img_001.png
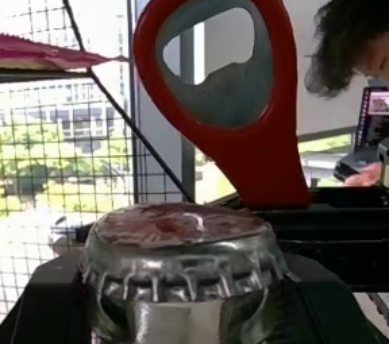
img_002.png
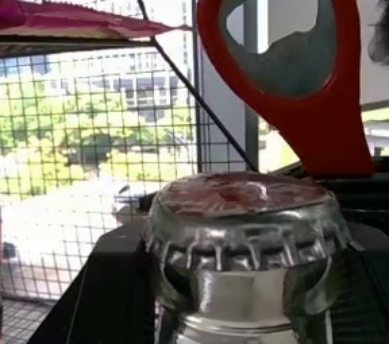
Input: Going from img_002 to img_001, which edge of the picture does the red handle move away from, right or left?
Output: Right
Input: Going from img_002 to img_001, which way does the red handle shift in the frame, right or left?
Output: Left
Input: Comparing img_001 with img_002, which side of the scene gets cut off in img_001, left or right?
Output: Left
